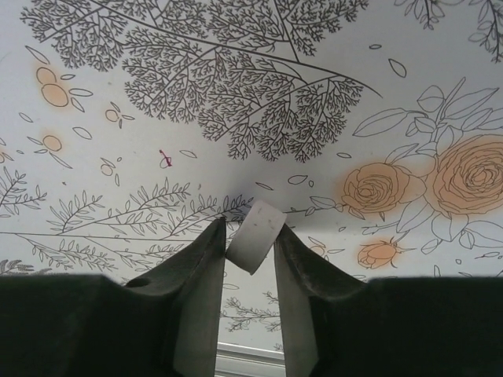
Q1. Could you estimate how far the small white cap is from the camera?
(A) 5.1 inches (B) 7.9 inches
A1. (A) 5.1 inches

